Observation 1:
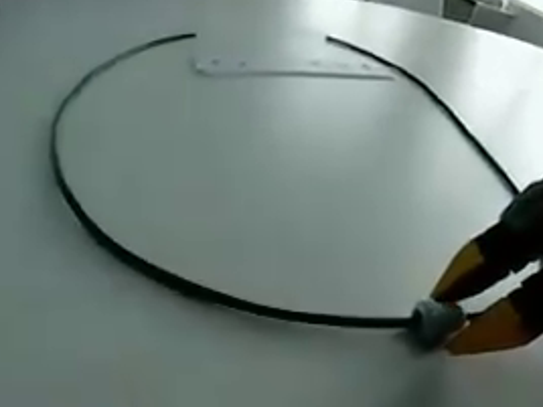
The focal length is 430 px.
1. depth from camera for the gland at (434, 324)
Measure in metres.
By my estimate, the gland at (434, 324) is 0.218 meters from the camera.
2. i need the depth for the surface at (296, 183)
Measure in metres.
Measured from the camera, the surface at (296, 183) is 0.332 meters away.
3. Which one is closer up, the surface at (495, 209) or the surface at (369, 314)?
Between the surface at (495, 209) and the surface at (369, 314), the one that comes first in depth is the surface at (369, 314).
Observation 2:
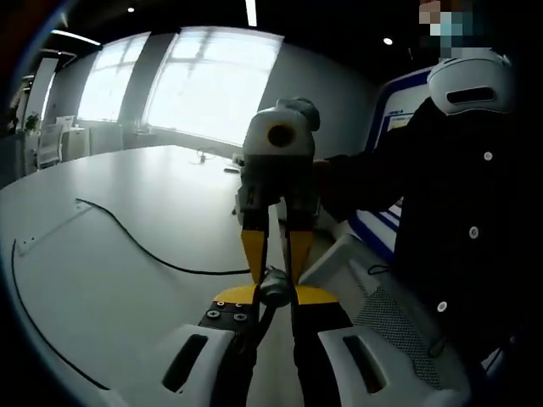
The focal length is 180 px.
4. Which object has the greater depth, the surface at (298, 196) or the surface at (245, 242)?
In terms of distance to the camera, between the surface at (298, 196) and the surface at (245, 242) the larger belongs to the surface at (298, 196).
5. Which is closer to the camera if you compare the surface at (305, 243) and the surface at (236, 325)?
Checking the surface at (305, 243) against the surface at (236, 325), the one with less depth is the surface at (236, 325).
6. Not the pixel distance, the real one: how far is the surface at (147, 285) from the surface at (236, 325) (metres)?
Going straight from the surface at (147, 285) to the surface at (236, 325) covers 0.267 meters.
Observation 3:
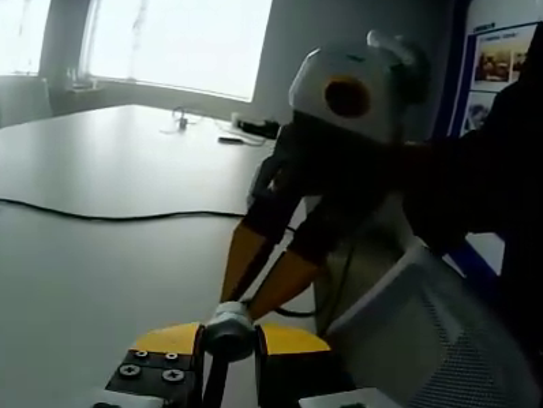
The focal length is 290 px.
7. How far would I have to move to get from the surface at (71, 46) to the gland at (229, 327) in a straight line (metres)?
The distance separating the surface at (71, 46) and the gland at (229, 327) is roughly 3.195 meters.
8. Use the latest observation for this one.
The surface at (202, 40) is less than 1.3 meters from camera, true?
no
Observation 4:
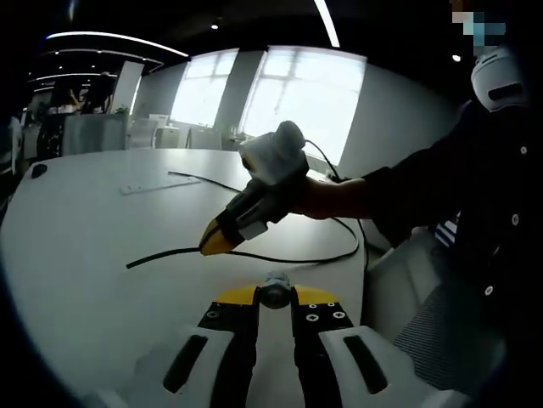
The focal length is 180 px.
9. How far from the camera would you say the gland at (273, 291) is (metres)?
The gland at (273, 291) is at a depth of 0.104 meters.
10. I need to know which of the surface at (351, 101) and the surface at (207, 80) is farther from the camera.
Given the surface at (351, 101) and the surface at (207, 80), the farther one from the lens is the surface at (207, 80).
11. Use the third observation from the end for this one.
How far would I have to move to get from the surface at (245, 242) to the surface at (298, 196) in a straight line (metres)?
Measured in 3D, the distance from the surface at (245, 242) to the surface at (298, 196) is 0.072 meters.
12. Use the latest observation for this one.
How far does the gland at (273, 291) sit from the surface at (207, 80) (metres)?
As the crow flies, the surface at (207, 80) to the gland at (273, 291) is 4.324 meters.
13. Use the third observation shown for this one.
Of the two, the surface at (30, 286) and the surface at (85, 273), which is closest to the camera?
Of the surface at (30, 286) and the surface at (85, 273), the shallower in depth is the surface at (30, 286).
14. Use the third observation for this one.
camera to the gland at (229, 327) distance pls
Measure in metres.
The camera sees the gland at (229, 327) at a depth of 0.108 meters.
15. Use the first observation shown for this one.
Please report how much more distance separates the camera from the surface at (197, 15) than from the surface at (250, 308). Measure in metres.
Behind the surface at (250, 308), at a greater camera distance, sits the surface at (197, 15), by 0.465 meters.
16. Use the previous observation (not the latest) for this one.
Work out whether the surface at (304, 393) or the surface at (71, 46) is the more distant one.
Depth comparison of the surface at (304, 393) and the surface at (71, 46): the farther is the surface at (71, 46).
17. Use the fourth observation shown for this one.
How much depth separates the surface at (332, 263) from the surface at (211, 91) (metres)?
The camera's distance to the surface at (211, 91) is greater than its distance to the surface at (332, 263) by 2.672 meters.
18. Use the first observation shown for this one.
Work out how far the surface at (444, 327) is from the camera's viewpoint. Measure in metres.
Measured from the camera, the surface at (444, 327) is 0.219 meters away.
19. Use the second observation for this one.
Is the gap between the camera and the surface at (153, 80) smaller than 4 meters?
yes
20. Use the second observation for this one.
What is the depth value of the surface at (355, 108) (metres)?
The camera is separated from the surface at (355, 108) by 2.040 meters.
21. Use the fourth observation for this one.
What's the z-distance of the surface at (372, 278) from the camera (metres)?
The surface at (372, 278) is at a depth of 0.342 meters.
